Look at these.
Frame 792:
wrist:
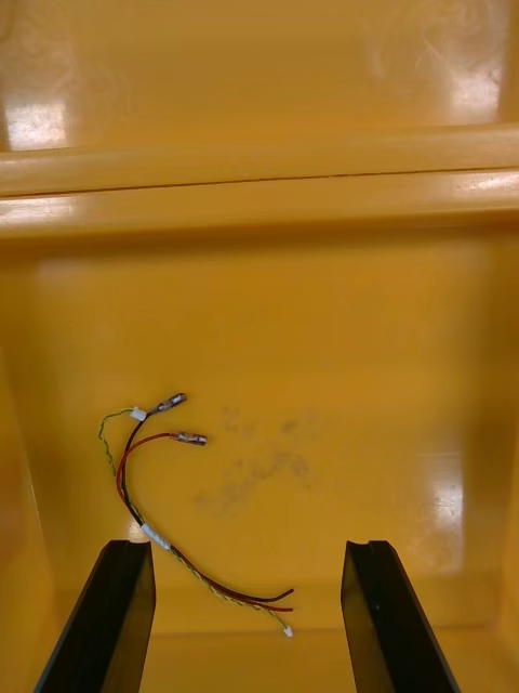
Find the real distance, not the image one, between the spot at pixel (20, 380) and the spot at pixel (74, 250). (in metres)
0.084
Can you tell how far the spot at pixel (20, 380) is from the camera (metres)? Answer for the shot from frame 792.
0.247
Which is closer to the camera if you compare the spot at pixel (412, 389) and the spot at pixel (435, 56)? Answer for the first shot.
spot at pixel (435, 56)
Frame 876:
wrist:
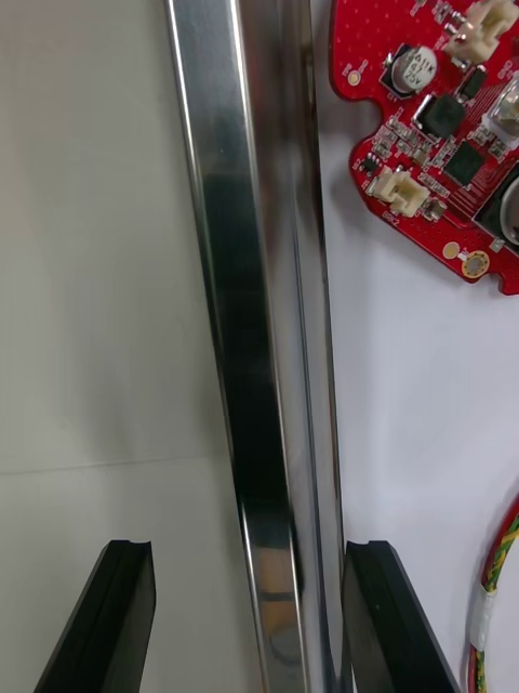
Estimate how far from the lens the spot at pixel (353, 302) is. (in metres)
0.100
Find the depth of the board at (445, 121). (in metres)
0.077
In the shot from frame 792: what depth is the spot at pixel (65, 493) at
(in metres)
0.266
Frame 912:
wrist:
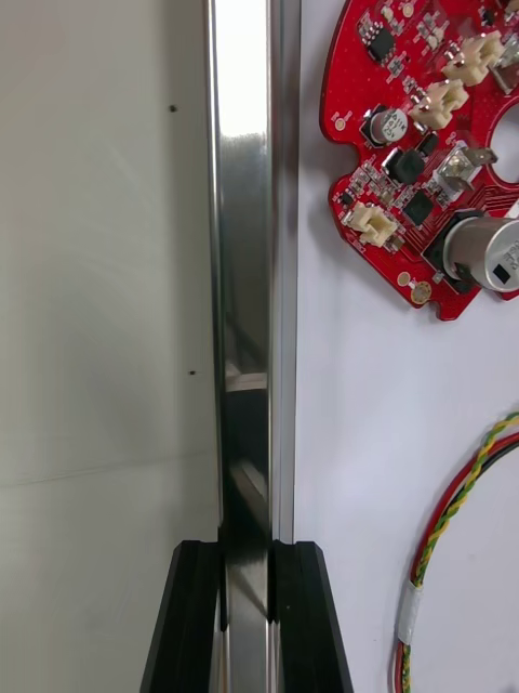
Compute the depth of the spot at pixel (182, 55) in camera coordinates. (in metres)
0.105
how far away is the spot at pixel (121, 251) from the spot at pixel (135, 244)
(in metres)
0.004
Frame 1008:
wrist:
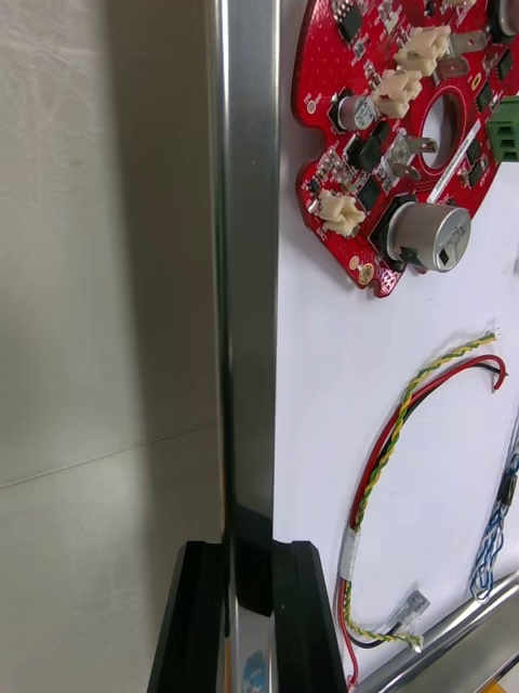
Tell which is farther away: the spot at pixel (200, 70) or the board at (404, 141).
board at (404, 141)
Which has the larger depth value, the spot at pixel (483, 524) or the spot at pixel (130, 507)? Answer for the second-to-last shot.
spot at pixel (483, 524)
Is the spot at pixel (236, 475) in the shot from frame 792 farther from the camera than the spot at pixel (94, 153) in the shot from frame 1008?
yes
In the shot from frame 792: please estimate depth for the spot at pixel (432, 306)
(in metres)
0.235
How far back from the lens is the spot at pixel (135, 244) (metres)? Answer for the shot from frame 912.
0.114
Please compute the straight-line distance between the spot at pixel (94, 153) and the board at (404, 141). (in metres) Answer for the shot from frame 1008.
0.085
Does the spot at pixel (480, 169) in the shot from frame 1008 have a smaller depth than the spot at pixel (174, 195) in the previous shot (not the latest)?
no
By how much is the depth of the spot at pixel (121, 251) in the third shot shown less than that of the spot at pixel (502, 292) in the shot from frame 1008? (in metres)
0.069
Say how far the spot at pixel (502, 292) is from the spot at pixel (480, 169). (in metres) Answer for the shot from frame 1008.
0.063
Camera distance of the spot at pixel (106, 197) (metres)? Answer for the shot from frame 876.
0.097
